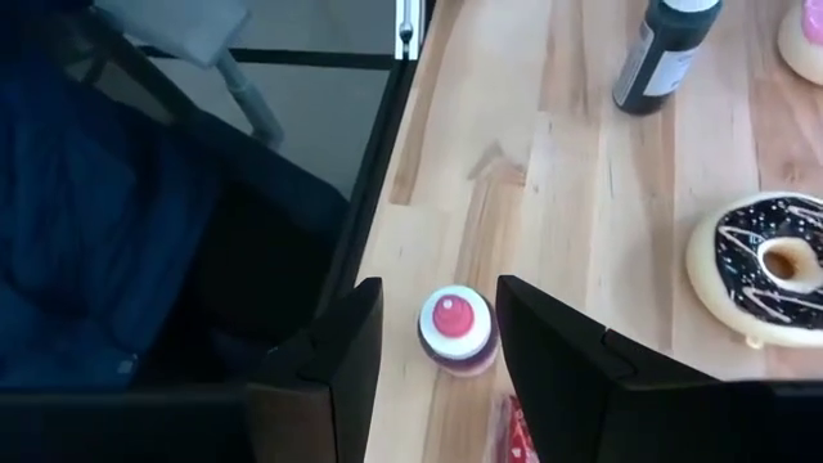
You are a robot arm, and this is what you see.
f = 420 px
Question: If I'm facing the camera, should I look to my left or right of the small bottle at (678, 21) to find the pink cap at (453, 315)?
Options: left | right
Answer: right

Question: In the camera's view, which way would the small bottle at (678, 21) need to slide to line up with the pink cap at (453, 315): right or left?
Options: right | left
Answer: left

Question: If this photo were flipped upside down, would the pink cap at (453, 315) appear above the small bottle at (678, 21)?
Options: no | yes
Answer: yes

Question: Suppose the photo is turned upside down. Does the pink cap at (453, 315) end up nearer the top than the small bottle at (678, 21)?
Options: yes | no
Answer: yes

